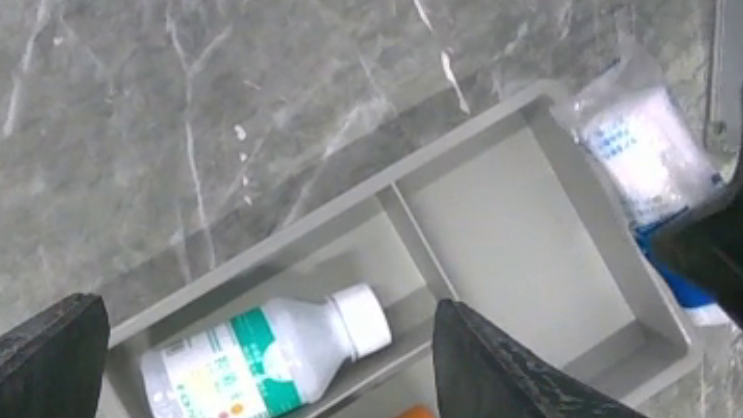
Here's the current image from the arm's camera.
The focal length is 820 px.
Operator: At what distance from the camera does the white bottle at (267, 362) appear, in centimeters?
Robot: Approximately 32.1 centimeters.
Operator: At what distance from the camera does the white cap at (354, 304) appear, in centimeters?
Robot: Approximately 33.6 centimeters.
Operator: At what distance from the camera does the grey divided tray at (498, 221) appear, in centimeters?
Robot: Approximately 38.1 centimeters.
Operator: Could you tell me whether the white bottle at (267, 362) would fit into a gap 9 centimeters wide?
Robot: yes
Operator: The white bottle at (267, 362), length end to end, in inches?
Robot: It's about 3.9 inches long.
